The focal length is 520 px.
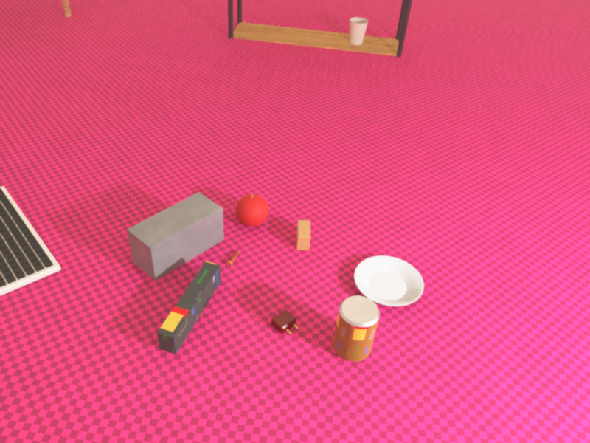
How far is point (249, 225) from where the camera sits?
1250 mm

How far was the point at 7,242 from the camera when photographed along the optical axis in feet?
3.779

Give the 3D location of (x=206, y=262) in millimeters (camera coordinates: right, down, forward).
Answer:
(-185, 86, 1096)

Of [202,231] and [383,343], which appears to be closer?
[383,343]

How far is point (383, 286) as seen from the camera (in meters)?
1.139

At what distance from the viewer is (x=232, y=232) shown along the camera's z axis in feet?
4.109

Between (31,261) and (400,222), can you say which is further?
(400,222)

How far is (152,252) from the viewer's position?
3.483 ft

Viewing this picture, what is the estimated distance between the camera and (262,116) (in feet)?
5.593

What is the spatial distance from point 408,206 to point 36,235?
2.980 feet

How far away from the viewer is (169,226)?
110.9 centimetres

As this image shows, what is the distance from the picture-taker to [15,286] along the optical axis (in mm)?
1066

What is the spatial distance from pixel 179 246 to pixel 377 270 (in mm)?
442

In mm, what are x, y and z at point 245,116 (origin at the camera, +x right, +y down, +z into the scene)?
(-160, -342, 1697)

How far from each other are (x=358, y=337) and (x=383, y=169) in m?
0.687

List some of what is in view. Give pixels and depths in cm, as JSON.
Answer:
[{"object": "box", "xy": [175, 235], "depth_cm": 109.2}, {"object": "plate", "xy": [389, 280], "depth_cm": 115.4}, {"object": "can", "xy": [355, 328], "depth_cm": 92.2}]

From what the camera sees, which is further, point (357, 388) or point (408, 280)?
point (408, 280)

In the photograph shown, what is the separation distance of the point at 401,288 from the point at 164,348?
513 millimetres
